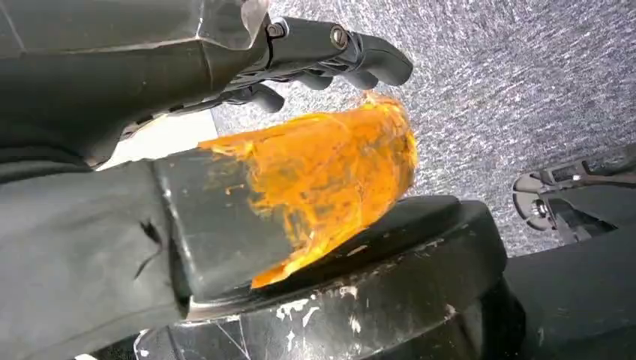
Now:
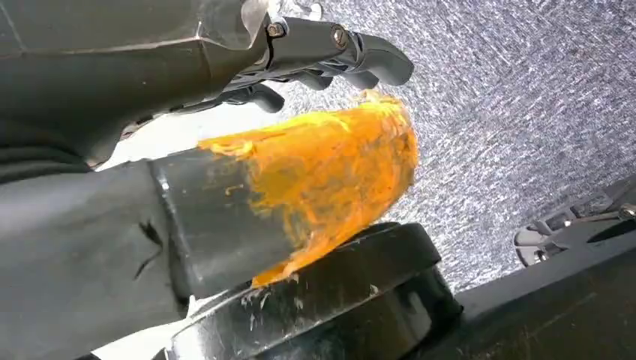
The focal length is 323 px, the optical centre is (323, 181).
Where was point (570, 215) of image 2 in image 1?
[579, 169]
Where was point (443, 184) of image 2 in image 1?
[453, 118]
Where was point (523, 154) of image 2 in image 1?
[548, 97]
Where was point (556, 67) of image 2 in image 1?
out of view
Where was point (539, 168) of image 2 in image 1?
[561, 115]
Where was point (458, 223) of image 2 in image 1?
[460, 159]
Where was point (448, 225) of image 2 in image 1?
[449, 160]
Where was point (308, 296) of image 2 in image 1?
[368, 317]
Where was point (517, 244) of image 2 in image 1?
[515, 189]
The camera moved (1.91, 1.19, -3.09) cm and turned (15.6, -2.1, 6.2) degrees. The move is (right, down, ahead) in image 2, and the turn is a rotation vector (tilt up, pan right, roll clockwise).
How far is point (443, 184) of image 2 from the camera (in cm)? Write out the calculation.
Same point in image 1: (453, 118)
Lens distortion: small
Corrected for the turn = (453, 118) rotated by (-15.6, 2.1, -6.2) degrees = (461, 192)
Disparity in x = 461 - 443 = 18 px
Pixels from centre = 461 - 323 = 138 px
Depth = (focal length * move right - pixels from centre * move ahead) / disparity = (323 * 1.91 - 138 * (-3.09)) / 18 = (616.93 - (-426.42)) / 18 = 1043.35 / 18 = 58.0 cm
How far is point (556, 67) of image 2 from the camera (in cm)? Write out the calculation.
Same point in image 1: out of view, so can't triangulate
Estimated depth ~ 43.0 cm
